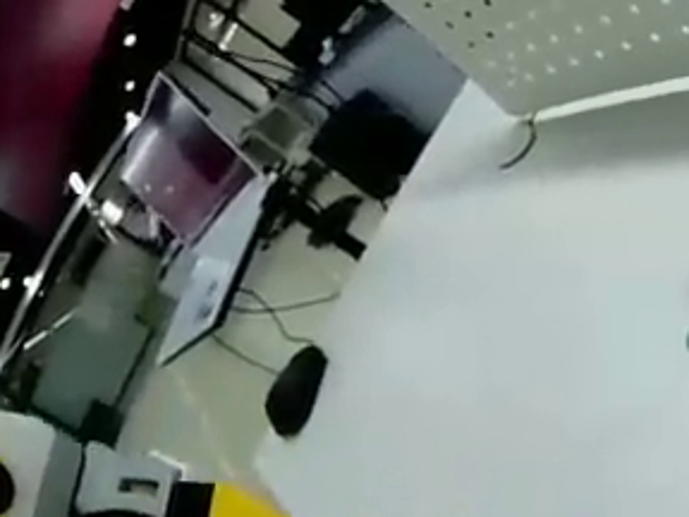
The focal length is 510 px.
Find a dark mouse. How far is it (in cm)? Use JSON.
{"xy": [293, 396], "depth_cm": 48.8}
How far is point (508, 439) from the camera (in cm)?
28.3
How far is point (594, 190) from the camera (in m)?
0.34
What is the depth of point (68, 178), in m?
0.69
